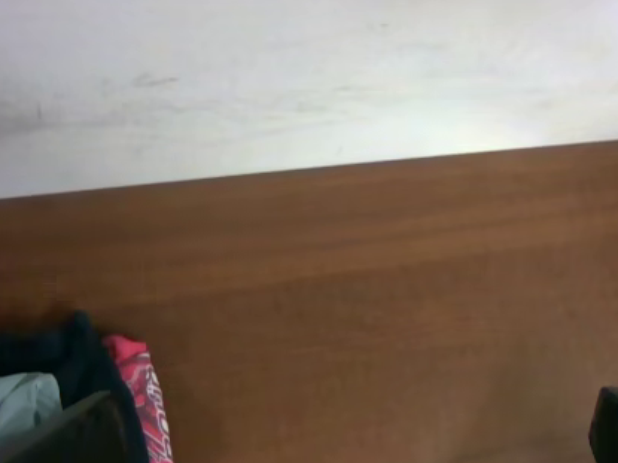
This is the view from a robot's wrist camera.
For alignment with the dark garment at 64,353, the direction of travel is left.
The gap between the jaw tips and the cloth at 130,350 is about 44.2 cm.
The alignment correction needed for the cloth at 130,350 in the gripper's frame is 22.6 cm to the left and 22.7 cm down.
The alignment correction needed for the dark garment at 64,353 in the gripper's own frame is 27.3 cm to the left and 21.1 cm down.
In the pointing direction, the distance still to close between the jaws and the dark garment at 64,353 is 28.0 cm.
